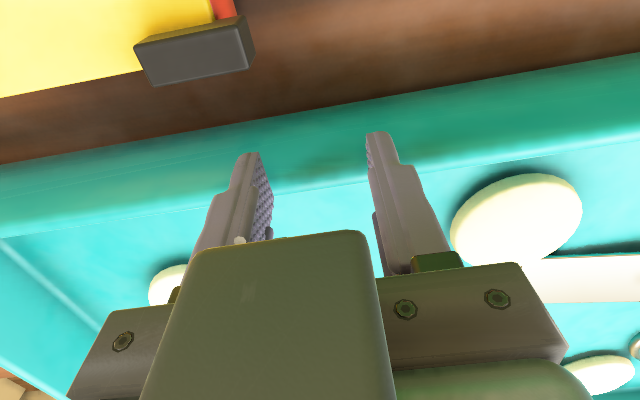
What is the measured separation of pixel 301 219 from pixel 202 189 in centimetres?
12.6

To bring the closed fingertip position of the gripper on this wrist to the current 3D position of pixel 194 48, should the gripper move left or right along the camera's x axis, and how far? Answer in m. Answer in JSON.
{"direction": "left", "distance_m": 0.055}

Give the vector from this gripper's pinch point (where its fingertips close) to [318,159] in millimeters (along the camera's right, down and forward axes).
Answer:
(1, -8, 31)

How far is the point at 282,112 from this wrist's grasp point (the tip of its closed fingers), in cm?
10.8

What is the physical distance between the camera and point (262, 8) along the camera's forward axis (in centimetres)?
20.6

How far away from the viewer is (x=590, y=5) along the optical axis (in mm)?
208

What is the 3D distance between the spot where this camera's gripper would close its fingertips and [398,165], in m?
0.047

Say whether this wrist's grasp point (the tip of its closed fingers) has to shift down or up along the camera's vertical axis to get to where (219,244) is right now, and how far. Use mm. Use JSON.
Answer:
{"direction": "down", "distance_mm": 29}

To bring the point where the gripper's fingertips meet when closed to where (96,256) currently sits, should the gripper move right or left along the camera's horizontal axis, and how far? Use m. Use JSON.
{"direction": "left", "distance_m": 0.218}

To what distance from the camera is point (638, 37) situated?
22.0 cm

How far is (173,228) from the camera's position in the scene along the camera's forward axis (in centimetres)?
30.5

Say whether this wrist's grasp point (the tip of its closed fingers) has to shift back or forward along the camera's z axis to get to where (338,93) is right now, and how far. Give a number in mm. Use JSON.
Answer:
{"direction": "forward", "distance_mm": 83}

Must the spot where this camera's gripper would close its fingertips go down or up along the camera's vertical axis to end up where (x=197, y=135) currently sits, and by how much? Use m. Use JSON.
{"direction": "up", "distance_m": 0.032}

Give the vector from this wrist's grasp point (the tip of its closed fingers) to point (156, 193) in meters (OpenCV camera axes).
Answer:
(-0.092, 0.012, 0.033)

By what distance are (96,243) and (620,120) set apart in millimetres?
400

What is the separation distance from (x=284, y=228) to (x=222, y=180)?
0.126m

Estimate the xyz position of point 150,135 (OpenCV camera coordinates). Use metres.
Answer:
(-0.132, -0.050, 0.260)

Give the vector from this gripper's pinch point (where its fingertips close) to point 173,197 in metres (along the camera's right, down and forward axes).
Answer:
(-0.081, 0.014, 0.030)

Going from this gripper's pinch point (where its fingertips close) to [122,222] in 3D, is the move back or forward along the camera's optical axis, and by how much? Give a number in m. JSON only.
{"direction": "forward", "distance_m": 0.142}

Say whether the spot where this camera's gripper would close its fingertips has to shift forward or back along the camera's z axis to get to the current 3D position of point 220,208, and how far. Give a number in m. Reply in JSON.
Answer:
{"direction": "back", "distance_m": 0.037}
